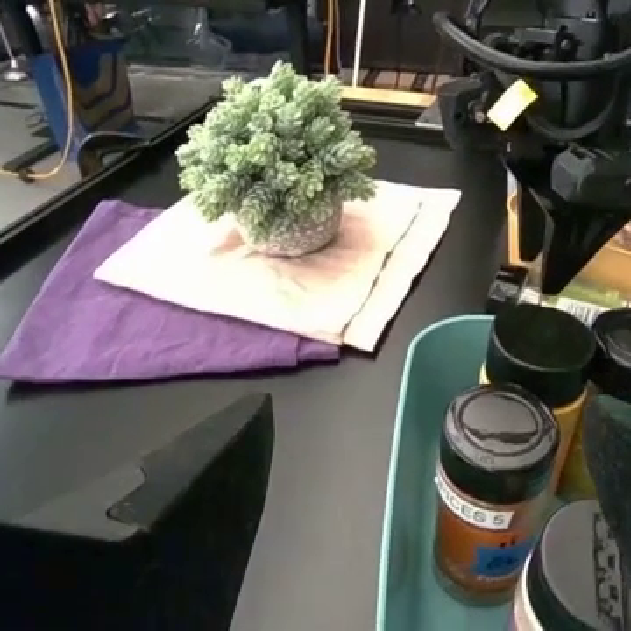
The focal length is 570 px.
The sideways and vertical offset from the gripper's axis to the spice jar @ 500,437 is 0.041m right and 0.058m down.
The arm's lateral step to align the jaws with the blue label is 0.047m right.
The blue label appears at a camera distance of 0.236m.
